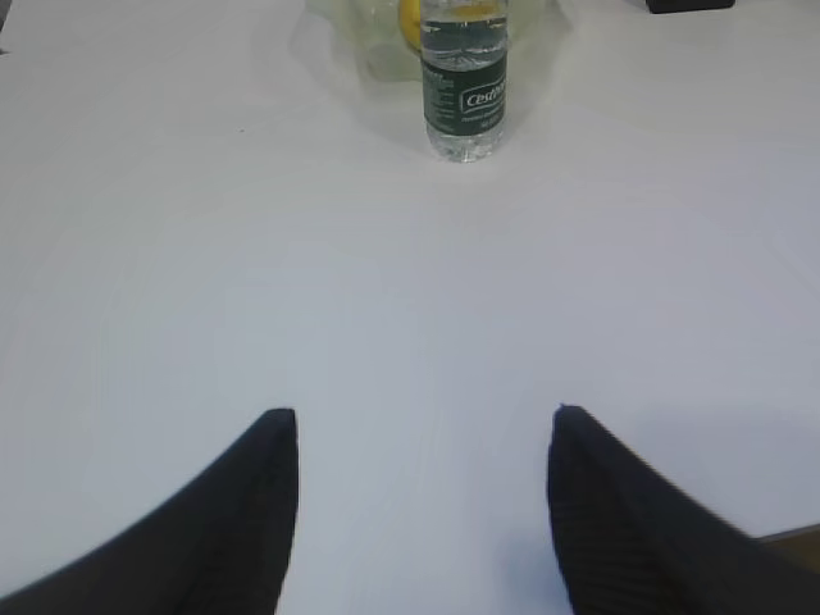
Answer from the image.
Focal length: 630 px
Prompt: how about the bottle seen at [463, 31], up or down from the tool axis in the gripper cam?
Response: up

Prompt: Determine the left-right offset of the bottle seen at [463, 31] from the fingertips. Answer in cm.
Response: 2.9 to the right

Prompt: Approach-axis distance from fingertips to the bottle seen at [463, 31], please. Answer in cm. Leave out the unit.
Response: 33.9

